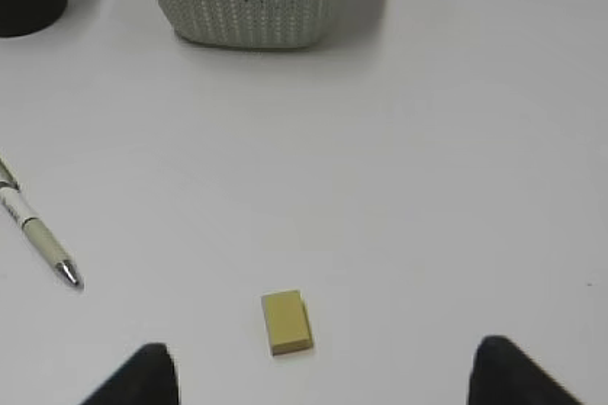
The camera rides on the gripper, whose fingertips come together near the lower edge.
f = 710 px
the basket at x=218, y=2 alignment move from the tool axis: left: 3 inches, then up: 1 inch
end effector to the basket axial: 16 inches
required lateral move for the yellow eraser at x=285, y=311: left
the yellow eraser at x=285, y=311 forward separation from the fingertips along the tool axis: 9 inches
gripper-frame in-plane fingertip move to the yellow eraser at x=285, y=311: left: 1 inch, then down: 5 inches
